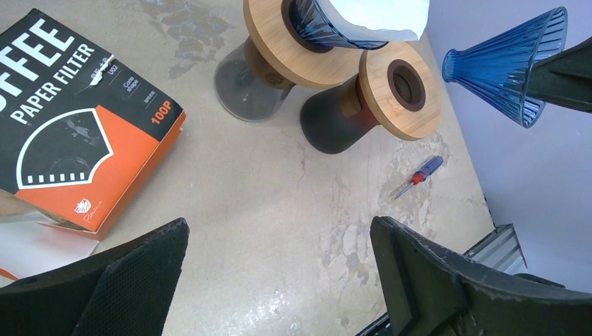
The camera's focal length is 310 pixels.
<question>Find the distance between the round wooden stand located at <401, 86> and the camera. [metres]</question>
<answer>0.338 metres</answer>
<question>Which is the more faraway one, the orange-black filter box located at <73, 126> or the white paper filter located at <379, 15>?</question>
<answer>the orange-black filter box</answer>
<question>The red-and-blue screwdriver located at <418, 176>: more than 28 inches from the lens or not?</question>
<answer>no</answer>
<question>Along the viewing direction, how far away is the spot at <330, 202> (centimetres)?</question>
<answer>41.8 centimetres</answer>
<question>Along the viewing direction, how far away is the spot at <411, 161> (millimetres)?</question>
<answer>535 millimetres</answer>
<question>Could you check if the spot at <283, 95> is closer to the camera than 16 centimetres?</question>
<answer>no</answer>
